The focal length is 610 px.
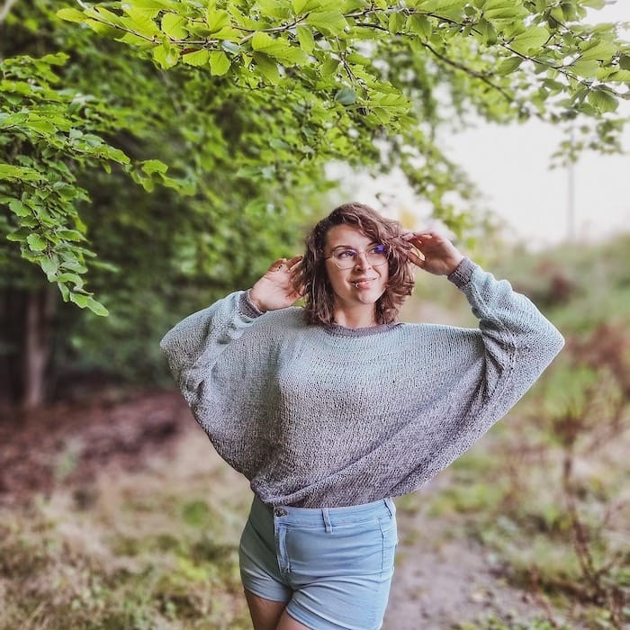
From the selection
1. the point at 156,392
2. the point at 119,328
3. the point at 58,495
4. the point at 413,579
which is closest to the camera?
the point at 413,579

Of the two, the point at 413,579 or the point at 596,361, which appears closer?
the point at 413,579

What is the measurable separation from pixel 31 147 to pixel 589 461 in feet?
17.3

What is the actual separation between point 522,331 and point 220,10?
1.13 meters

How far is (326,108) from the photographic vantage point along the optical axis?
76.7 inches

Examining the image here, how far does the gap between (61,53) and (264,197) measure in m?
1.08

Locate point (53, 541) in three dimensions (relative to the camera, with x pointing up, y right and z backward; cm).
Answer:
(-140, -161, -377)

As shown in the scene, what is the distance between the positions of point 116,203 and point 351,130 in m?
1.93

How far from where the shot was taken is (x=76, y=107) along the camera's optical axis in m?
2.09

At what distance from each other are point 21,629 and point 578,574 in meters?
3.01

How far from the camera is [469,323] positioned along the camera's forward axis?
41.9ft

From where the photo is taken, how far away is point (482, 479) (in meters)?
5.68

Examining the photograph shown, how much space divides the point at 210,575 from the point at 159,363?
6538 millimetres

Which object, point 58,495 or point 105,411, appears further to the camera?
point 105,411

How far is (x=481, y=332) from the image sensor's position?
1.78 m

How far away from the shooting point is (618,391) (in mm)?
6508

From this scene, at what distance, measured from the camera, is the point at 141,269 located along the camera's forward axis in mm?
4961

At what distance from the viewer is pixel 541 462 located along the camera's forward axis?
5250 mm

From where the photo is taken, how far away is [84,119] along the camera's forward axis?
221cm

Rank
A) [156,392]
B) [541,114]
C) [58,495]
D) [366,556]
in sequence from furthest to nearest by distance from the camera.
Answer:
[156,392] → [58,495] → [541,114] → [366,556]

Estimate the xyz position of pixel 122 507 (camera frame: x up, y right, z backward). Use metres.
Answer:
(-1.63, -1.63, -5.17)

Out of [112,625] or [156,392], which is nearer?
[112,625]

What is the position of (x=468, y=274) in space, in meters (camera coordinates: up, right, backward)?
(0.12, 0.46, -1.82)
